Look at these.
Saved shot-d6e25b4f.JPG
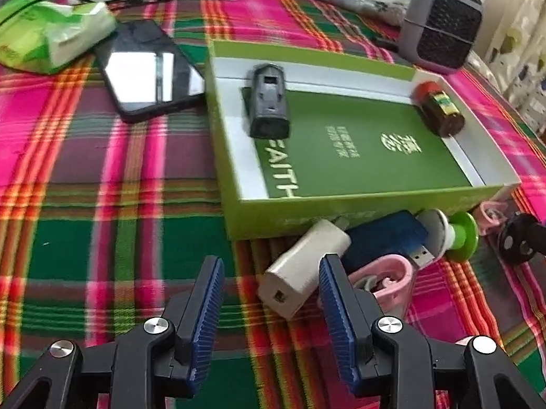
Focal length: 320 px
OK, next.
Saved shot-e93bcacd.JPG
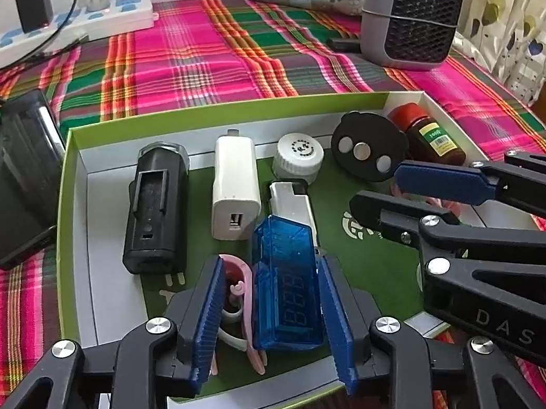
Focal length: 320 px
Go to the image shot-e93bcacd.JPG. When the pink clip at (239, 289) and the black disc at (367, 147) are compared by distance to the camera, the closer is the pink clip.
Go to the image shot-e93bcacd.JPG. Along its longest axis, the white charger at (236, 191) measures 0.05 metres.
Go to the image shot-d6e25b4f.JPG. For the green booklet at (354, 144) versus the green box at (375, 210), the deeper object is the green booklet.
